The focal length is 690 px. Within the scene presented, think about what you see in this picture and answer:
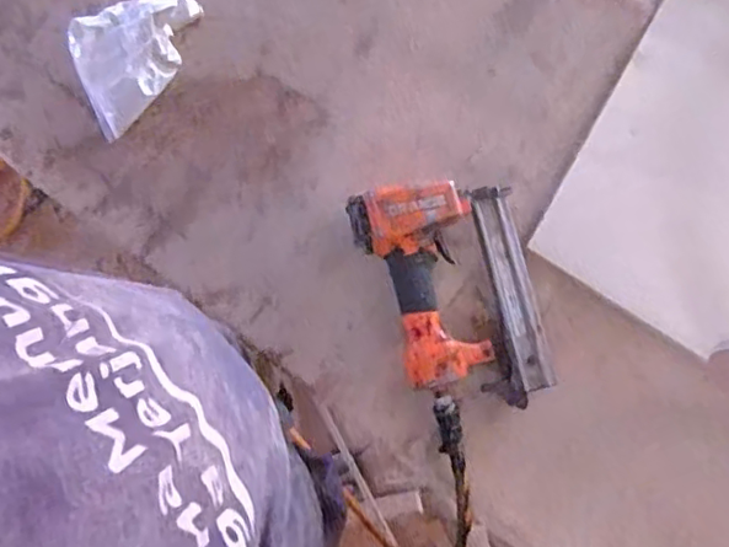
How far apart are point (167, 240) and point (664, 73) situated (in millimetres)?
585

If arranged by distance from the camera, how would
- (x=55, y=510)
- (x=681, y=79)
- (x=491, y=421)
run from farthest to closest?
(x=681, y=79)
(x=491, y=421)
(x=55, y=510)

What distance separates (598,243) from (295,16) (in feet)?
1.360

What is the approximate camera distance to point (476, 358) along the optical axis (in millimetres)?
690

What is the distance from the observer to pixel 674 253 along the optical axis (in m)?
0.711

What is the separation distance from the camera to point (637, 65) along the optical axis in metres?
0.760

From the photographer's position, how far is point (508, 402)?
690 mm

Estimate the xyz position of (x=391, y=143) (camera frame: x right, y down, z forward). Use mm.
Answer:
(29, -144, 729)

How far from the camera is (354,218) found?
68.9 cm

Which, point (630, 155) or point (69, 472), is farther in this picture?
point (630, 155)

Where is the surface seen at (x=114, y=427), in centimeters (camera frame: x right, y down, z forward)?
(-9.8, 5.8, 28.7)

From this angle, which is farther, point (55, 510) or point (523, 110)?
point (523, 110)

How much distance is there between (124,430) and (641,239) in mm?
584

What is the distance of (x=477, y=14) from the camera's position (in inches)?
29.77

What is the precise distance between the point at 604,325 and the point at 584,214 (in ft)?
0.376

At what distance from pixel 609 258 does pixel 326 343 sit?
30.3 cm

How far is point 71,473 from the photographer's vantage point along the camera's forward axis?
0.249m

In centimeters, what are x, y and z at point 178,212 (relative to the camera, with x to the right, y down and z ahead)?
(-19.4, -6.8, 71.9)

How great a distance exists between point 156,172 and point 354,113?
22.0 cm

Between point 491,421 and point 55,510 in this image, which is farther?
point 491,421

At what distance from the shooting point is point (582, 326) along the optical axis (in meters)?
0.704

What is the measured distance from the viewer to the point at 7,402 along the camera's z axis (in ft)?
0.816

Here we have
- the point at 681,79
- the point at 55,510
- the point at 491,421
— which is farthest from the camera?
the point at 681,79
